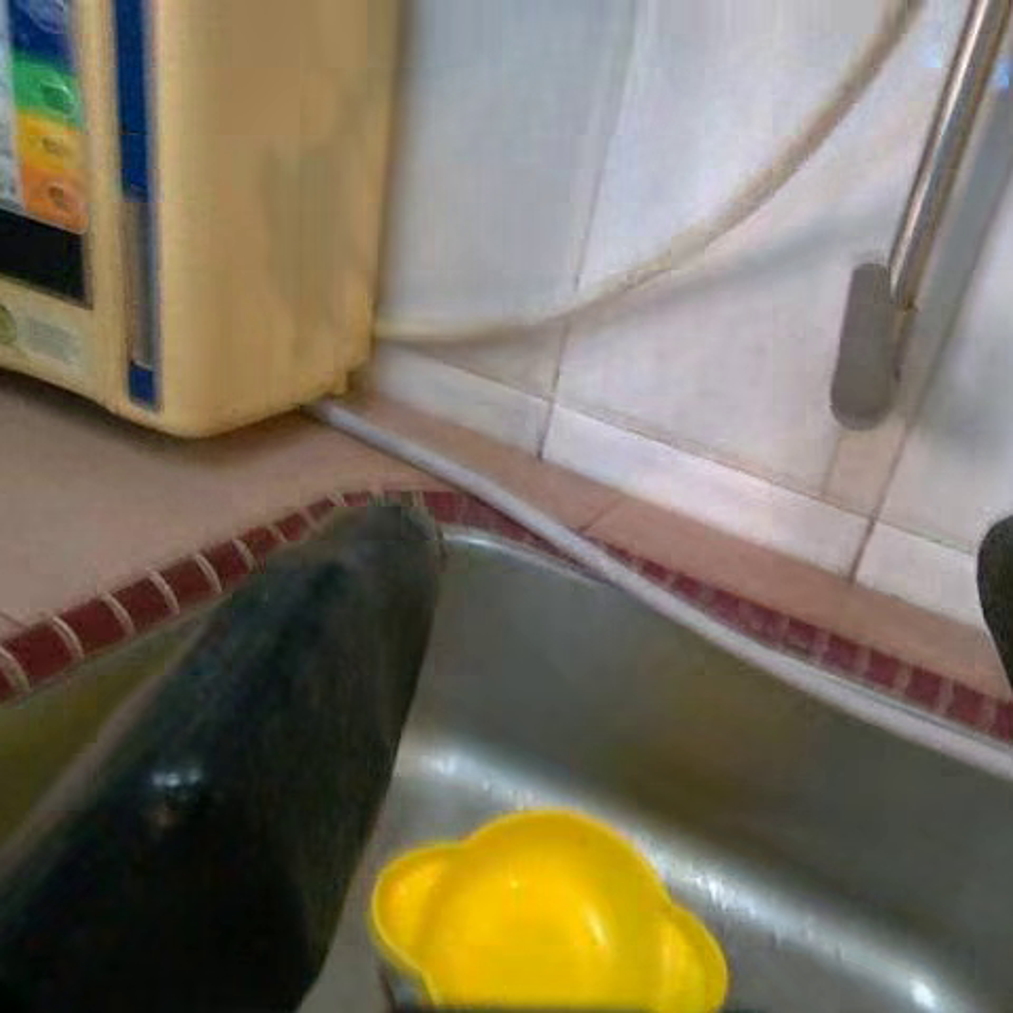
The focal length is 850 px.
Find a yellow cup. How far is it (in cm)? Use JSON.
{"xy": [541, 931], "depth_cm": 36.5}
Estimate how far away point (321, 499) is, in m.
0.392
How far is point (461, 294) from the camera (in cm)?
47.9
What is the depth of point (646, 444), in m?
0.467
